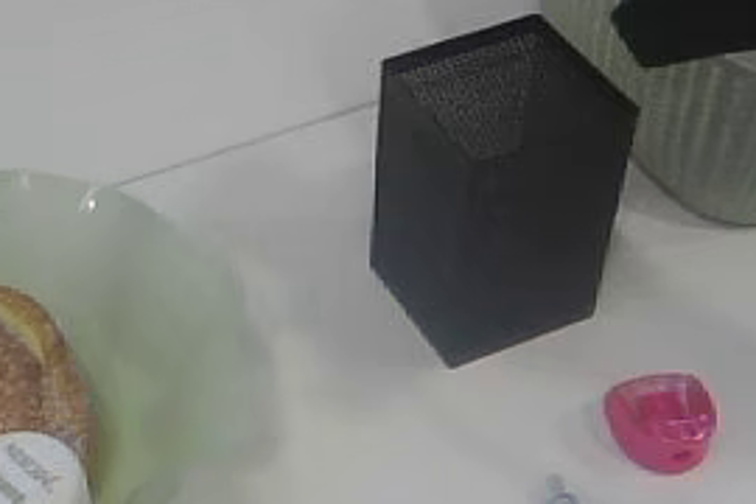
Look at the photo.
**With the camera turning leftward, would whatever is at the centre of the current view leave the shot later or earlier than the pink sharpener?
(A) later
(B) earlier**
(A)

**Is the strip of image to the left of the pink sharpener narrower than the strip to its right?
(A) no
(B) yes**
(A)

